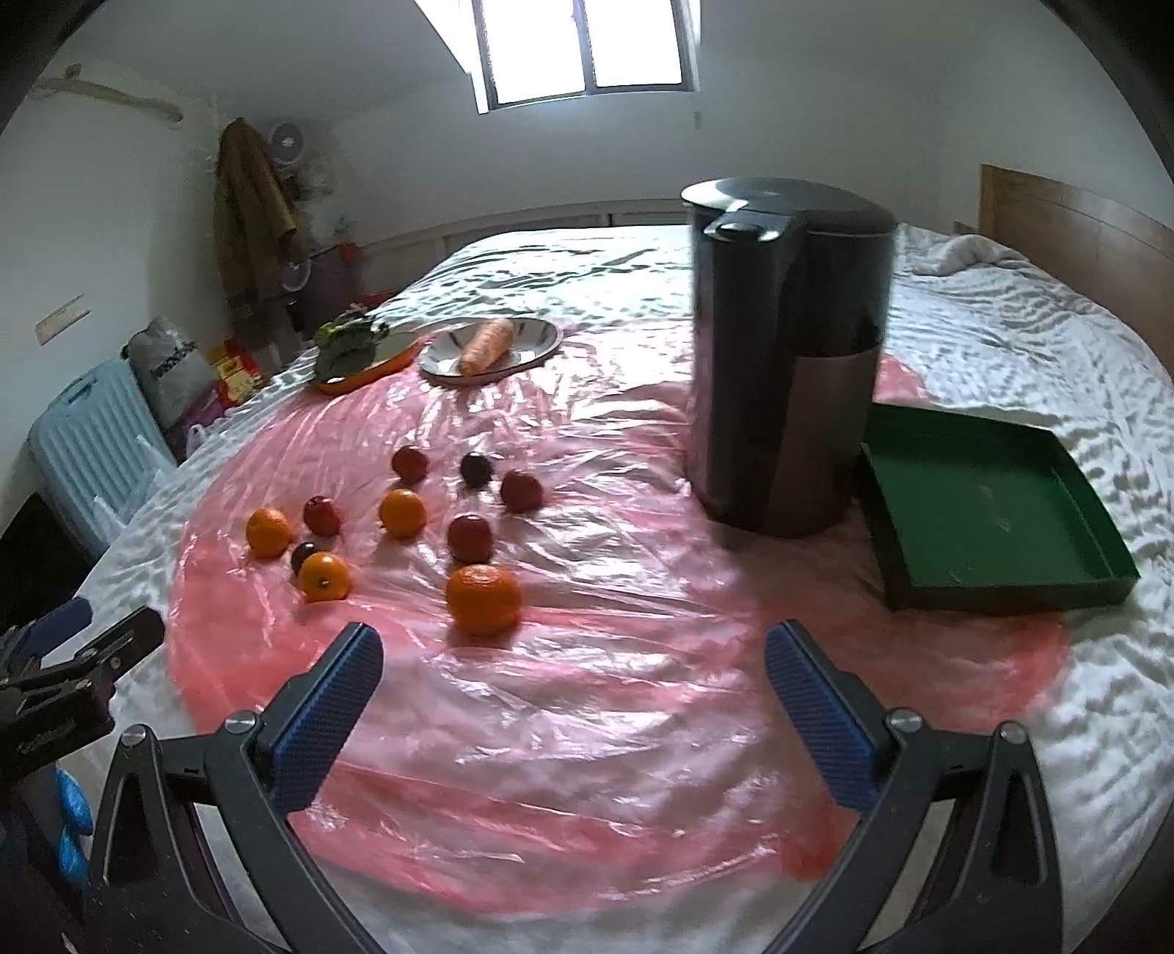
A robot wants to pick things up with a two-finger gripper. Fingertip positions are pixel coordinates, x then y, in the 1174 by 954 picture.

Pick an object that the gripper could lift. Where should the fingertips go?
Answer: [[438, 475], [516, 467]]

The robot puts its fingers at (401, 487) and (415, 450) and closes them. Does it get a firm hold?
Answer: Yes

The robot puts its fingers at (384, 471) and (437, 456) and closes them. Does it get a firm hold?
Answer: Yes

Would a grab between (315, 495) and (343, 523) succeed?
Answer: Yes

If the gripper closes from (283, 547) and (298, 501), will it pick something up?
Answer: No

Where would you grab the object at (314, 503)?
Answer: [[317, 536], [324, 492]]

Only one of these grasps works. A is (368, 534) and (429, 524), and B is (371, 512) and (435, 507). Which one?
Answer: B

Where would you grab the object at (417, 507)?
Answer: [[373, 517], [431, 506]]

